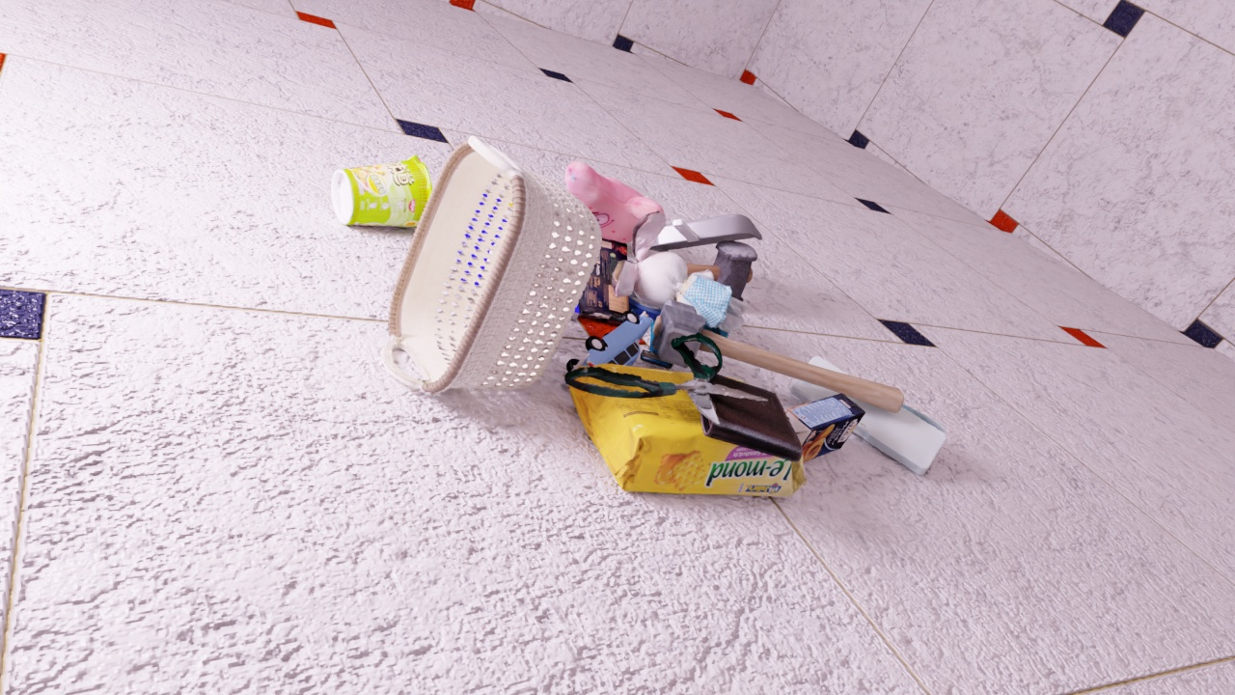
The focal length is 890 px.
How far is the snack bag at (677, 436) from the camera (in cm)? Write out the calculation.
Opposite edges: (597, 450), (803, 462)
True size ≈ 21.8 cm
Size in the image = √((803 − 597)² + (462 − 450)²) = 206 px
Depth = focal length × true size / size in the image = 890 × 21.8 / 206 = 94.2 cm
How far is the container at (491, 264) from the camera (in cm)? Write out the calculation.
Opposite edges: (528, 171), (426, 392)
True size ≈ 24.6 cm
Size in the image = √((528 − 426)² + (392 − 171)²) = 243 px
Depth = focal length × true size / size in the image = 890 × 24.6 / 243 = 90.1 cm
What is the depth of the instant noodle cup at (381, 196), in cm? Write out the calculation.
Opposite edges: (330, 191), (431, 191)
True size ≈ 13.4 cm
Size in the image = 431 − 330 = 101 px
Depth = focal length × true size / size in the image = 890 × 13.4 / 101 = 118.1 cm
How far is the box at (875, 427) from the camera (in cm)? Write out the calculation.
Opposite edges: (793, 380), (930, 466)
True size ≈ 21.4 cm
Size in the image = √((930 − 793)² + (466 − 380)²) = 162 px
Depth = focal length × true size / size in the image = 890 × 21.4 / 162 = 117.6 cm
